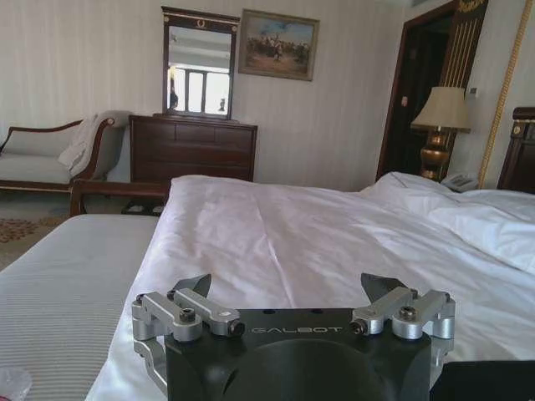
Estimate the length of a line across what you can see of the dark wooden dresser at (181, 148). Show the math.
Actual size ≈ 114.1 cm
Edge pixels: (131, 148), (255, 148)
Size in pixels = 255 − 131 = 124 px
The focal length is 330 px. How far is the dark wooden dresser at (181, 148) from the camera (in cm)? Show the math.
Depth = focal length × actual size ÷ size in pixels = 330 × 114.1 ÷ 124 = 303.7 cm
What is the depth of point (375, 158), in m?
3.946
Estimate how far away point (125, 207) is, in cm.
295.7
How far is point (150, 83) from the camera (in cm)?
330.5
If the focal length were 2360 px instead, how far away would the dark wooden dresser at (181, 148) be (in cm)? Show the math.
Depth = focal length × actual size ÷ size in pixels = 2360 × 114.1 ÷ 124 = 2171.6 cm
